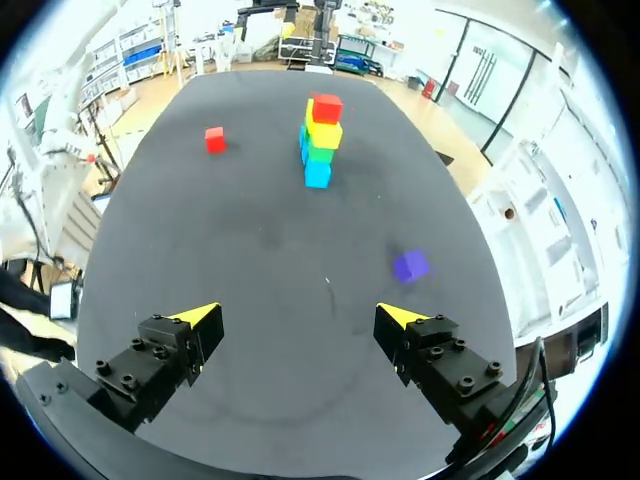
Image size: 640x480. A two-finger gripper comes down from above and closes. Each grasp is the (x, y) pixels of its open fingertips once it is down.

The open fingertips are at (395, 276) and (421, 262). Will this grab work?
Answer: Yes

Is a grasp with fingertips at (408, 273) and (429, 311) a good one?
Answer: No

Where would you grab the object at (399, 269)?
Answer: [[396, 250], [421, 286]]

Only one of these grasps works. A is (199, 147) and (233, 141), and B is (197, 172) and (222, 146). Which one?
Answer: A

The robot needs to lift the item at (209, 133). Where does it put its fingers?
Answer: [[201, 146], [230, 140]]

